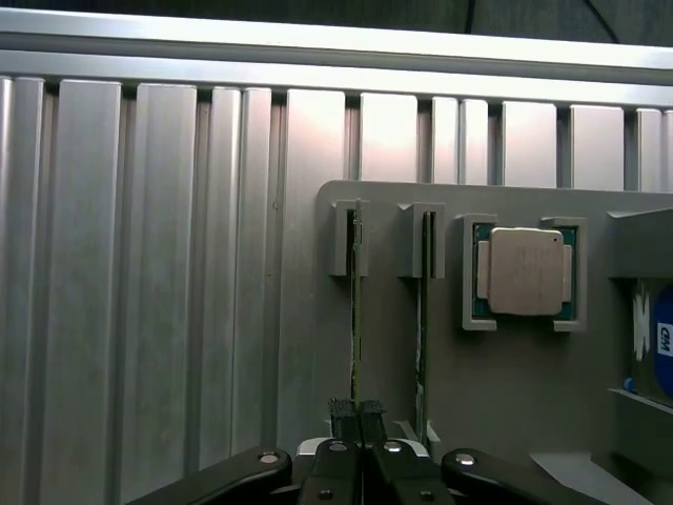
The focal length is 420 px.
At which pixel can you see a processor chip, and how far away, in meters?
(522, 271), 0.204 meters

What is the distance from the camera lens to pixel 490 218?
0.679ft

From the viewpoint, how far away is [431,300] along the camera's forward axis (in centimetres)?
21.5

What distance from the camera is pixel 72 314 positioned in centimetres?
21.1

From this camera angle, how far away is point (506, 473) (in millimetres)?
86

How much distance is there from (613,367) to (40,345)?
0.302 m

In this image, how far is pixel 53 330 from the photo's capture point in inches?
8.29

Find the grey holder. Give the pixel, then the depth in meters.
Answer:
(505, 421), 0.215 meters

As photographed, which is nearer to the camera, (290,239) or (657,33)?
(290,239)

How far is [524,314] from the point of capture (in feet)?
0.668

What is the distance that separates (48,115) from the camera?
21.7cm

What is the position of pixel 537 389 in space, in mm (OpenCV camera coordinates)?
(107, 70, 217)

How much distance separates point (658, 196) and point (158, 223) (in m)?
0.273

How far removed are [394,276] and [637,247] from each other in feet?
0.403

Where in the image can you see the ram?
(355,306)

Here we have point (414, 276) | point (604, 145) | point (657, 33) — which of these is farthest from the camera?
point (657, 33)

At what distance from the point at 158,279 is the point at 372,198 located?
11.9 cm

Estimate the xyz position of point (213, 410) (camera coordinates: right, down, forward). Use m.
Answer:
(-0.063, 0.080, 0.214)

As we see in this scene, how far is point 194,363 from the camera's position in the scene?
21.6 cm

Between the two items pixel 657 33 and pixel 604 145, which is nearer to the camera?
pixel 604 145
